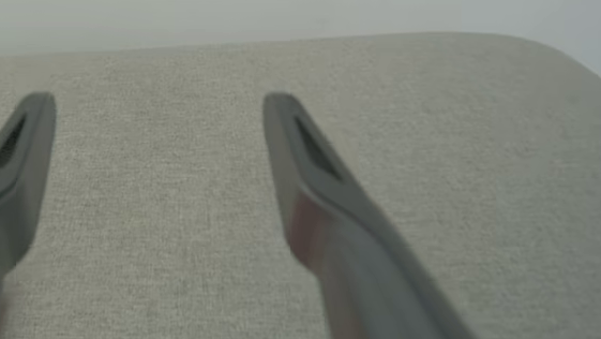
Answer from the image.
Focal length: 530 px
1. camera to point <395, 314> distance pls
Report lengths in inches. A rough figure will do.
Roughly 3 in
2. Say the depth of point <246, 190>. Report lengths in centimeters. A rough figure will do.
Roughly 33 cm
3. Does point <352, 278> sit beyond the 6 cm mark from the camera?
Yes
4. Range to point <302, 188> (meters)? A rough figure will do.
Roughly 0.09 m
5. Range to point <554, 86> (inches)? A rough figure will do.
Roughly 18 in
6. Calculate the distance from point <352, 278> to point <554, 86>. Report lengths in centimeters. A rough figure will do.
Roughly 44 cm
